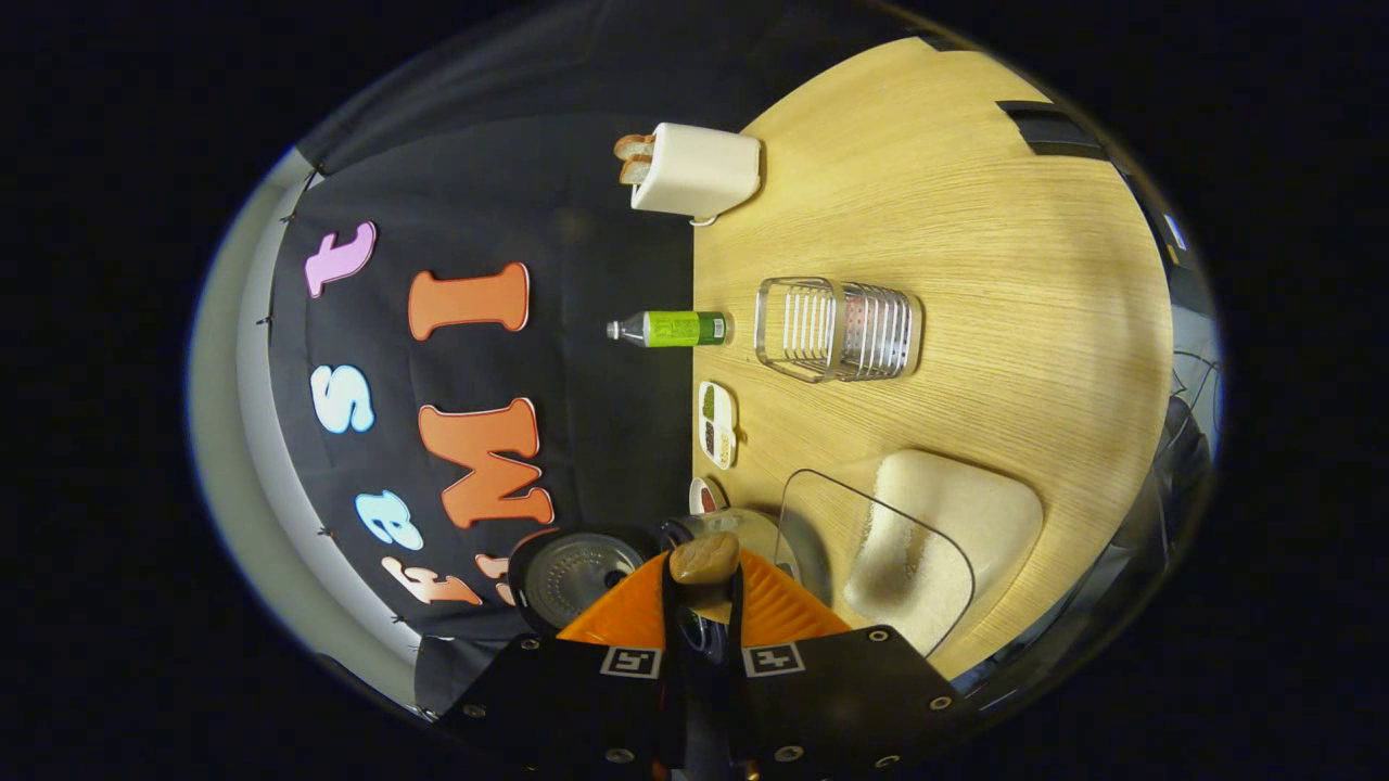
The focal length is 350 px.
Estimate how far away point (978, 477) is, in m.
0.156
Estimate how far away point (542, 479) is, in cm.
74.5
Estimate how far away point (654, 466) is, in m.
0.839
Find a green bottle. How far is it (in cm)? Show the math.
Position in the image: (653, 329)
Endpoints: (607, 329), (728, 329)
Size in pixels = 728 - 607 = 121 px
Physical size ≈ 18.2 cm
Distance from the camera = focal length · physical size / size in pixels = 350 · 18.2 / 121 = 52.6 cm
